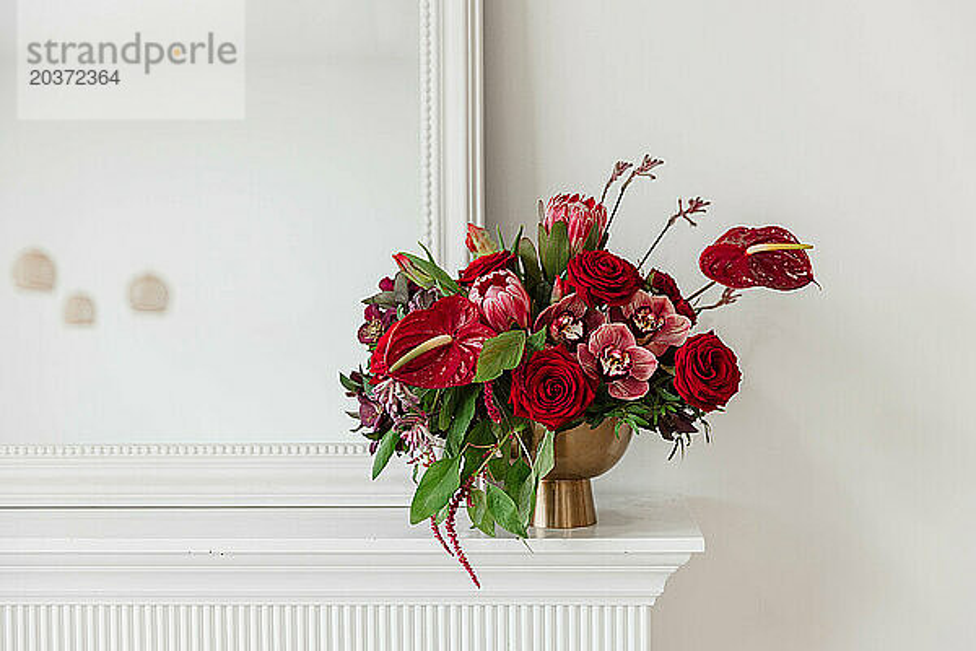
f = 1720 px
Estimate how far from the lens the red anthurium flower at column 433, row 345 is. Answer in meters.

approx. 1.633 m

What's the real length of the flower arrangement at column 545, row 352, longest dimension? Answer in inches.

approx. 18.0 in

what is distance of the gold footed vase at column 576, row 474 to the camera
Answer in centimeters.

approx. 173.4 cm

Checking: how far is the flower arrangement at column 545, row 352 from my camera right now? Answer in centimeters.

approx. 163.6 cm

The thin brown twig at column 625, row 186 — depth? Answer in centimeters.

approx. 182.6 cm

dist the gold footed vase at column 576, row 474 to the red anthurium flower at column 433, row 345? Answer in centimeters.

approx. 21.6 cm

